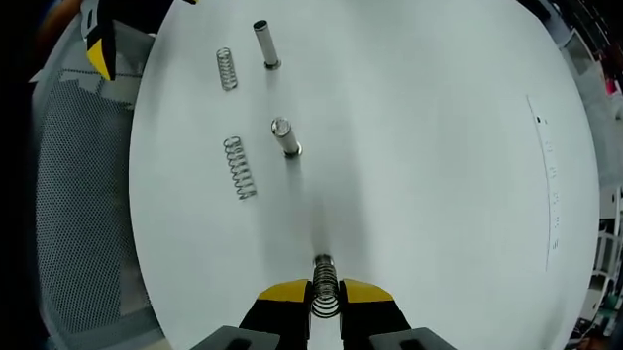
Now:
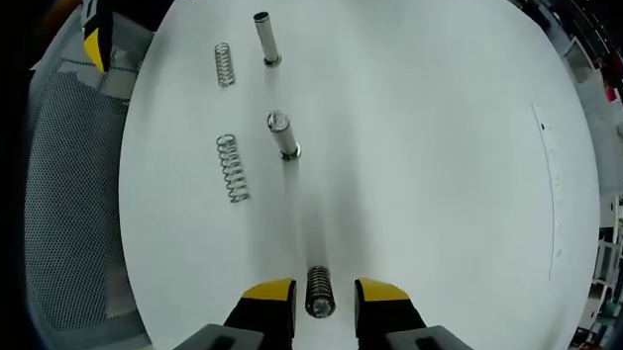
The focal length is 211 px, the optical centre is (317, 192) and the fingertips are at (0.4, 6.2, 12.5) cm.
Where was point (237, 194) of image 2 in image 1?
[244, 192]
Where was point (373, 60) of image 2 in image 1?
[370, 62]
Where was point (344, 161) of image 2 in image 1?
[344, 158]
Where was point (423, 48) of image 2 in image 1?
[419, 48]
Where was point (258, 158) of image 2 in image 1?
[262, 157]
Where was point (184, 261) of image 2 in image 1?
[196, 258]
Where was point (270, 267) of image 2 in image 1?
[279, 261]
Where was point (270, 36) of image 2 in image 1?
[270, 42]
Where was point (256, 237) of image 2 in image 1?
[264, 232]
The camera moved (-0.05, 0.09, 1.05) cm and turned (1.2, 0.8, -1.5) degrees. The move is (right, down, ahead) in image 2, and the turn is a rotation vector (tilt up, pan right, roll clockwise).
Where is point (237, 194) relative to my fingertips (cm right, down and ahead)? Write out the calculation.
Match in image 1: (244, 192)
Lens distortion: small
Corrected for the turn = (244, 192) rotated by (-1.2, -0.8, 1.5) degrees = (241, 194)
Parallax in x = 241 - 237 = 4 px, too small to triangulate
Depth: about 15.2 cm
Right of the camera: about -6.1 cm
Down from the camera: about 0.2 cm
Offset = (right, down, depth) - fingertips = (-6.1, 0.2, 15.2) - (0.4, 6.2, 12.5) = (-6.5, -6.0, 2.7) cm
Would the fingertips close on that exact spot? no
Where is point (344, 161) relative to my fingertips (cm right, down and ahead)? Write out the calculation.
Match in image 1: (344, 158)
Lens distortion: small
Corrected for the turn = (344, 158) rotated by (-1.2, -0.8, 1.5) degrees = (342, 163)
Parallax in x = 342 - 344 = -2 px, too small to triangulate
Depth: about 15.7 cm
Right of the camera = (x - centre x) * depth / focal length = (344 - 317) * 15.7 / 211 = 2.0 cm
Down from the camera = (y - centre y) * depth / focal length = (161 - 192) * 15.7 / 211 = -2.3 cm
Offset = (right, down, depth) - fingertips = (2.0, -2.3, 15.7) - (0.4, 6.2, 12.5) = (1.6, -8.5, 3.2) cm
Would the fingertips close on that exact spot? no
